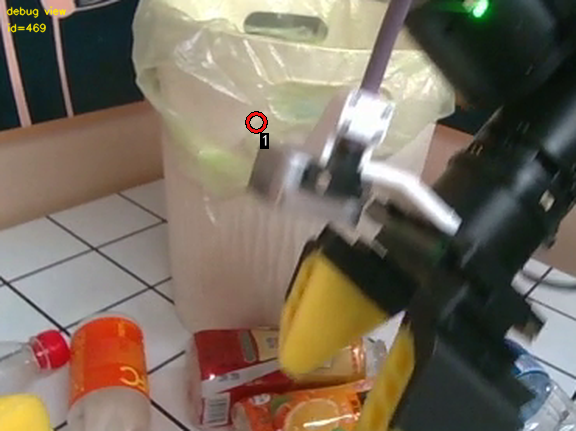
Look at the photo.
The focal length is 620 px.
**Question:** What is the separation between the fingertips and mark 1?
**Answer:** approx. 35.7 cm

